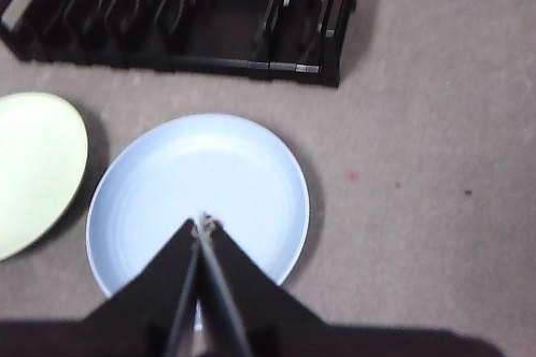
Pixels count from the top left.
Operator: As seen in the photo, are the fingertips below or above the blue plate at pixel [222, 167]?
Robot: below
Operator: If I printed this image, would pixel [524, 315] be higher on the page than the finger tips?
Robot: no
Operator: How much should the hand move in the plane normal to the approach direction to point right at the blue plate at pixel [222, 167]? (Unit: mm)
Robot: 17 millimeters to the right, then 125 millimeters down
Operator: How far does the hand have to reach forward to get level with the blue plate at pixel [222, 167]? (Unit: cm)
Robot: 30.9 centimeters
